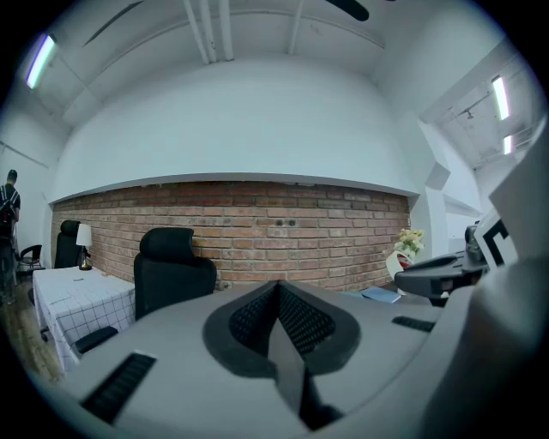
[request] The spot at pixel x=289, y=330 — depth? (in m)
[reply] approximately 0.084 meters
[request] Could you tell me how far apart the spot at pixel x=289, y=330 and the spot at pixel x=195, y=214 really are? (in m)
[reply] approximately 0.749 meters
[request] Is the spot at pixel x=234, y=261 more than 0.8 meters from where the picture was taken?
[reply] no
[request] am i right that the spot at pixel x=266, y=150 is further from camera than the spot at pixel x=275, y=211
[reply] no
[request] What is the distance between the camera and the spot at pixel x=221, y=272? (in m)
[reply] approximately 0.634 meters
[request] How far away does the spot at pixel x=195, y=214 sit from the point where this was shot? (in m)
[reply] approximately 0.662 meters
